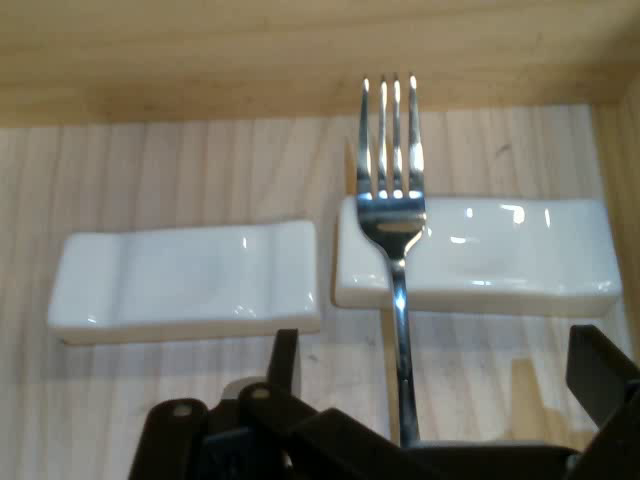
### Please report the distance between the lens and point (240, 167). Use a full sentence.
The z-distance from the camera to point (240, 167) is 27.6 cm.

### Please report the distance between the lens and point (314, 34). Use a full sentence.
The z-distance from the camera to point (314, 34) is 23.1 cm.

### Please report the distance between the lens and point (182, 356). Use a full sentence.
The z-distance from the camera to point (182, 356) is 24.7 cm.

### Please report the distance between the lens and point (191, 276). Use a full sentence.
The z-distance from the camera to point (191, 276) is 23.9 cm.

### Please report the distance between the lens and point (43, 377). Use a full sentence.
The z-distance from the camera to point (43, 377) is 24.9 cm.

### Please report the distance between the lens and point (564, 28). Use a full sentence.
The z-distance from the camera to point (564, 28) is 22.7 cm.

